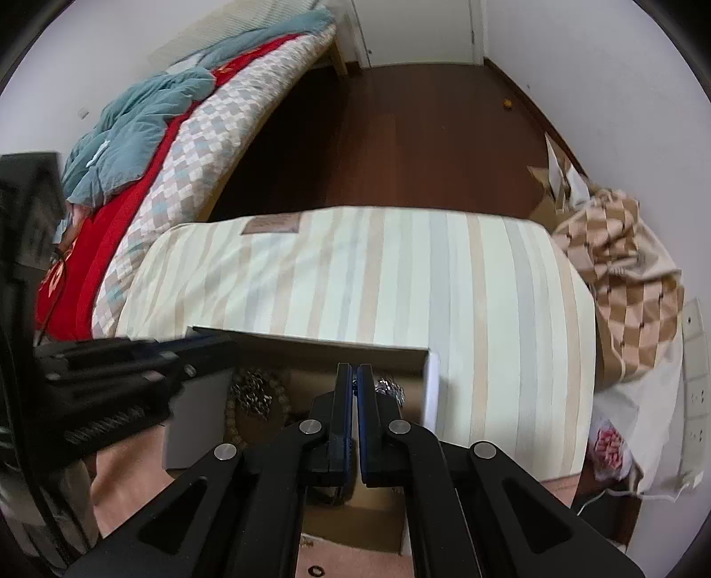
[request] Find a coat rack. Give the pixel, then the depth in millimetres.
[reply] not in view
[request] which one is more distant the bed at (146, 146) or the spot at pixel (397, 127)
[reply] the spot at pixel (397, 127)
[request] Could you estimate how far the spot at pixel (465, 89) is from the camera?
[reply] 1132 mm
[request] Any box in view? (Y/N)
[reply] Y
